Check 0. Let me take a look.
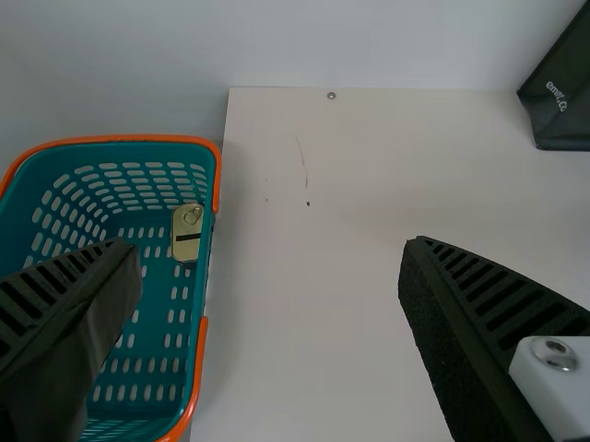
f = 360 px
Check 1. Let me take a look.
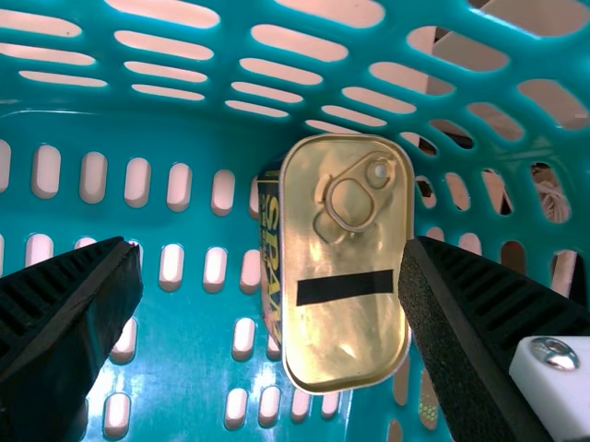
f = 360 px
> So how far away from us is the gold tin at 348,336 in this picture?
About 14.3 centimetres
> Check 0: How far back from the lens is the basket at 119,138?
About 47.1 centimetres
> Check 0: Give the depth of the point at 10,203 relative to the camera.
About 42.3 centimetres
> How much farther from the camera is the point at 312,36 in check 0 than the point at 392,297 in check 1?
37.6 centimetres
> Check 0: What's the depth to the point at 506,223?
About 49.1 centimetres
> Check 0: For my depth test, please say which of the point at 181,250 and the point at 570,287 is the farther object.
The point at 181,250
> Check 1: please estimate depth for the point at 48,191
About 14.6 centimetres
